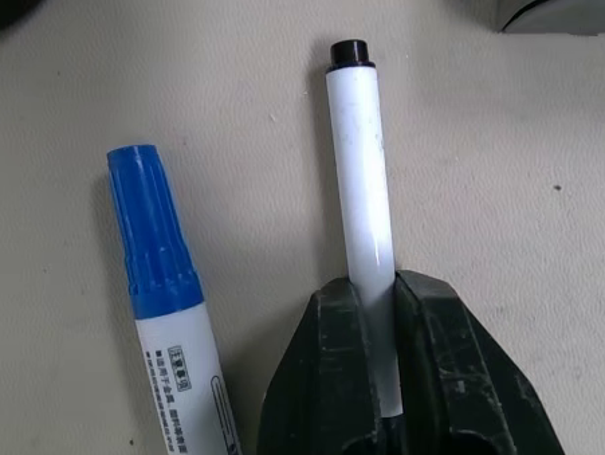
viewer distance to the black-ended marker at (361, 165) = 10.0 cm.
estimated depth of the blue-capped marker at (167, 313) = 9.8 cm.
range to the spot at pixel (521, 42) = 10.2 cm.
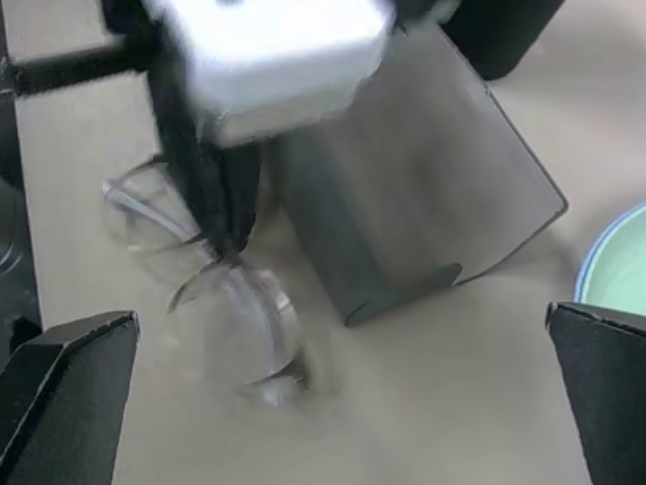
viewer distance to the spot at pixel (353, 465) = 23.8 cm.
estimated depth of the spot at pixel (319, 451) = 23.8 cm.
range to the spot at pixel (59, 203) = 26.7 cm.
